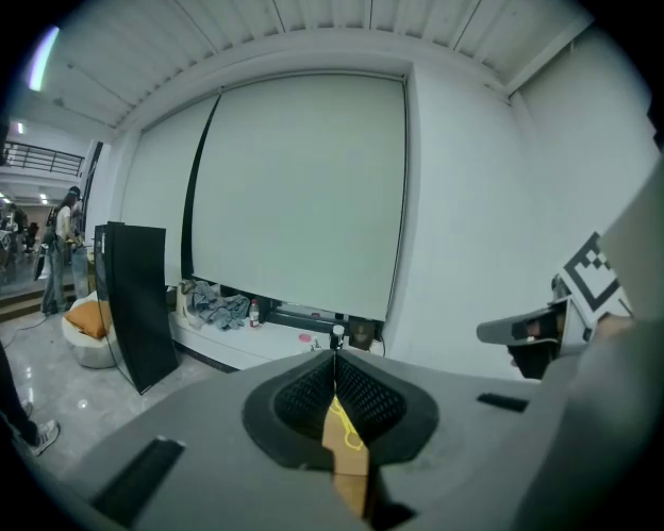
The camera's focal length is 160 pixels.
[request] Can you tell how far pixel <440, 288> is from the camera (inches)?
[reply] 29.9
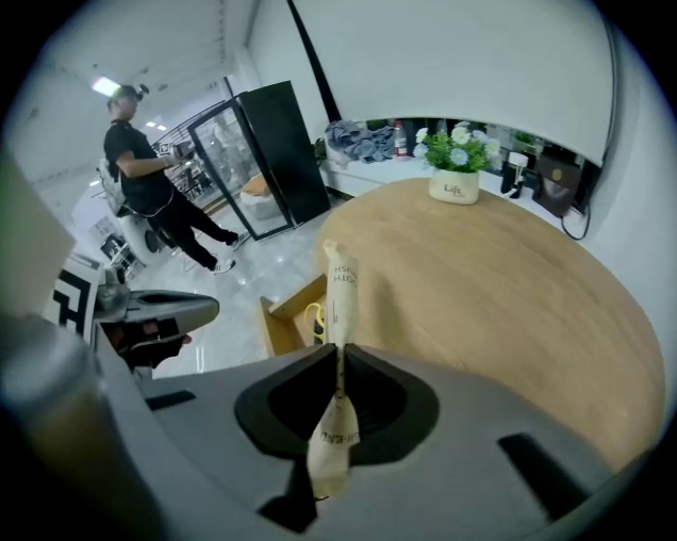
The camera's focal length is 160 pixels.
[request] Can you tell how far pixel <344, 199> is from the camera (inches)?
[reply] 56.1
